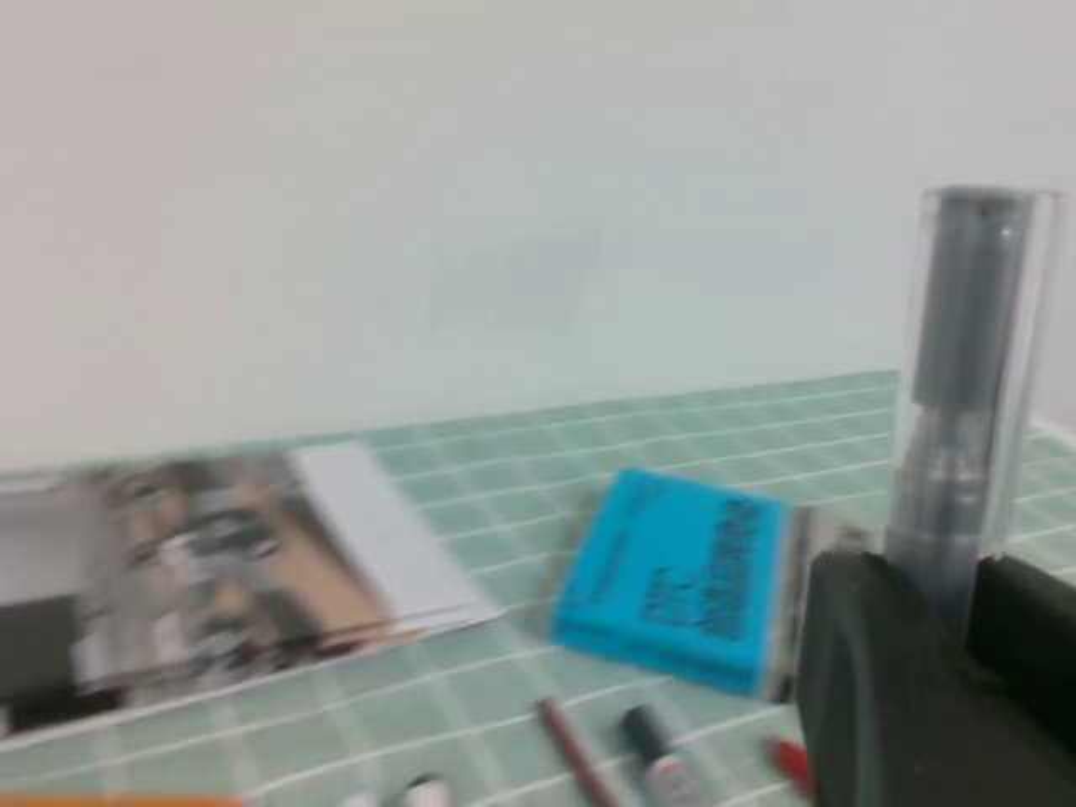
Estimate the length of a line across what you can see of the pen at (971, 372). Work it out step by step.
True span ≈ 4.2 cm
Endpoints: (941, 605), (995, 188)
Apparent span = sqrt((995 - 941)^2 + (605 - 188)^2) = 420 px
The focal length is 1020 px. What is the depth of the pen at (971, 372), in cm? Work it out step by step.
Distance from the camera = focal length * true span / apparent span = 1020 * 4.2 / 420 = 10.2 cm
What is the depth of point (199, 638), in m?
0.474
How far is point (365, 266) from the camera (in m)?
0.669
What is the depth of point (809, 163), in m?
0.789
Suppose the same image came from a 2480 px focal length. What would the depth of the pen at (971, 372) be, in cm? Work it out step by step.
Distance from the camera = focal length * true span / apparent span = 2480 * 4.2 / 420 = 24.8 cm
